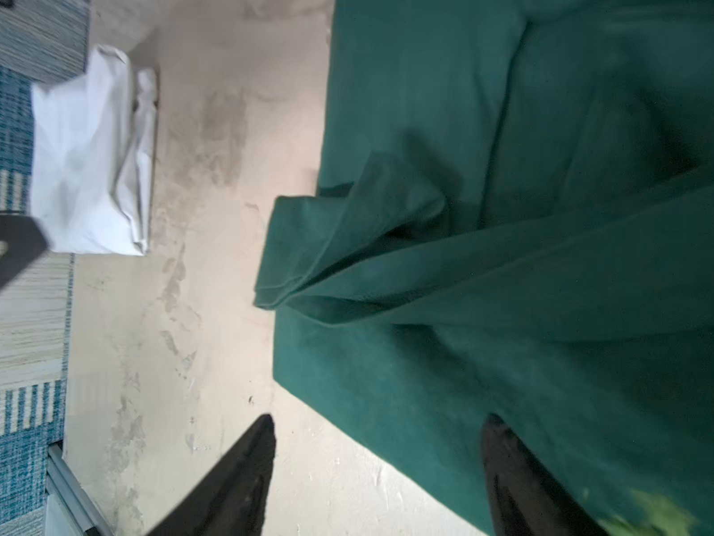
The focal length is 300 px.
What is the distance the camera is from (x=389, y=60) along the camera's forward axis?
0.17 meters

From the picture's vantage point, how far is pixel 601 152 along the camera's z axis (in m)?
0.11

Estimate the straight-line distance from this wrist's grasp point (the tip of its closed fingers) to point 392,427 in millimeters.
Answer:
55

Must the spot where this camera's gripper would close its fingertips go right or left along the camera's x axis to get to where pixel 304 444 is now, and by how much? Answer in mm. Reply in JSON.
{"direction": "left", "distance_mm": 42}

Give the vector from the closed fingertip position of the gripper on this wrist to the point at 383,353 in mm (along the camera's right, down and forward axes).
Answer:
(8, -11, 51)

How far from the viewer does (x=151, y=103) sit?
1.142 ft

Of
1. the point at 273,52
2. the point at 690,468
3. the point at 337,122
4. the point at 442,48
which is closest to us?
the point at 690,468

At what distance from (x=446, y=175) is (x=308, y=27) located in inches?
6.33

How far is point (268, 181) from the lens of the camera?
241 millimetres

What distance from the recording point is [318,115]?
0.695ft

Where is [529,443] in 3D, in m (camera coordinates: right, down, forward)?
(0.071, 0.067, 0.119)

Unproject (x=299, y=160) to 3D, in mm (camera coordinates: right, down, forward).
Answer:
(-41, -73, 221)

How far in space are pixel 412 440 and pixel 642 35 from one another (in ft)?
0.59

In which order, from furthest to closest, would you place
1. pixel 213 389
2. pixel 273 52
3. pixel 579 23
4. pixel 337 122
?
pixel 213 389, pixel 273 52, pixel 337 122, pixel 579 23

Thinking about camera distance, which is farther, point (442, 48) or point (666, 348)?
point (442, 48)

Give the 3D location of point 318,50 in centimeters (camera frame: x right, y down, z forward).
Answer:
(-2.6, -14.3, 21.2)

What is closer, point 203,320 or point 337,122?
point 337,122

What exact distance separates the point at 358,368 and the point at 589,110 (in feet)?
0.49

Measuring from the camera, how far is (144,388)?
1.176 feet

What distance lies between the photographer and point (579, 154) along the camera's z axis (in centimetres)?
11.8

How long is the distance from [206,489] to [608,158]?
6.45 inches

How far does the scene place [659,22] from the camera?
10.4cm

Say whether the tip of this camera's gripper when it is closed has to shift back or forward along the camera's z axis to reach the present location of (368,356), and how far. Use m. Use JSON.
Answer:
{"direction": "forward", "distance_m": 0.056}

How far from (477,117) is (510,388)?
0.12m

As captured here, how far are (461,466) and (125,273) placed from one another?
1.415 ft

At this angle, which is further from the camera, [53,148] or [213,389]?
[53,148]

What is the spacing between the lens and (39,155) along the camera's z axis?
0.47 metres
